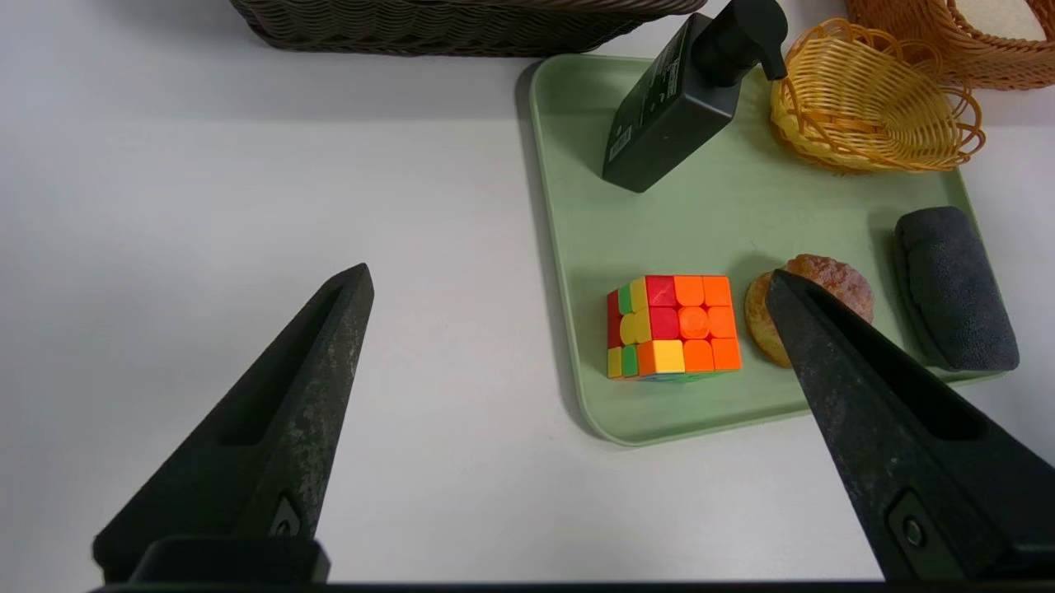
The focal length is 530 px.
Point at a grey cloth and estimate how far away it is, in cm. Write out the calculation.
Position in the image: (950, 293)
Opposite edges: (921, 210), (977, 370)
Apparent size = √((977 - 921)² + (370 - 210)²) = 170 px
Real size ≈ 12.2 cm
Depth = focal length × real size / apparent size = 530 × 12.2 / 170 = 38.0 cm
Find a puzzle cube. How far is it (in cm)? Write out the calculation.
Position in the image: (672, 319)
Opposite edges: (608, 329), (735, 327)
Apparent size = √((735 - 608)² + (329 - 327)²) = 127 px
Real size ≈ 7.3 cm
Depth = focal length × real size / apparent size = 530 × 7.3 / 127 = 30.5 cm
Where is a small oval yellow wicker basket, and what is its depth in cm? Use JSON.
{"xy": [866, 116], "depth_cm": 43.1}
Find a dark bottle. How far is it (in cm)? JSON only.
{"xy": [679, 104], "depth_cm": 27.7}
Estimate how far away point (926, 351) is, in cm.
40.1
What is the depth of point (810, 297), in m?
0.110
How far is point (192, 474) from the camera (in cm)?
6.8
